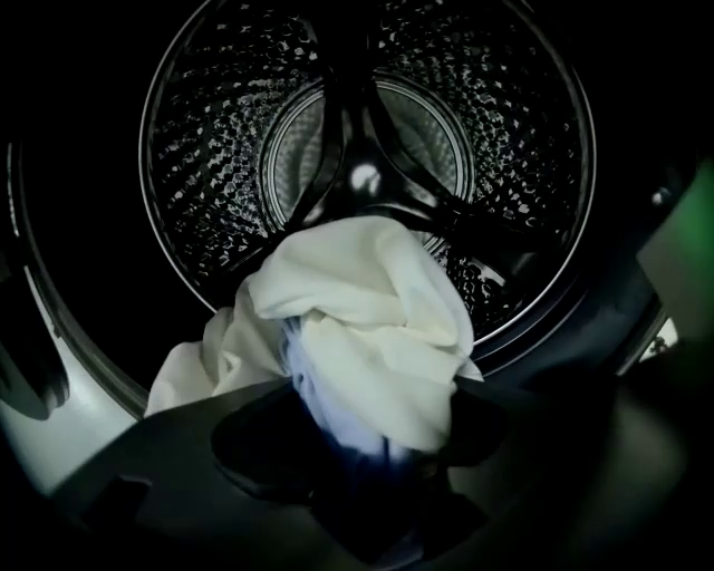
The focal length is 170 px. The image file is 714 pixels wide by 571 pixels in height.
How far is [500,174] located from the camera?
10.68 inches

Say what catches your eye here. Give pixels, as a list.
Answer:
- white cloth (368,335)
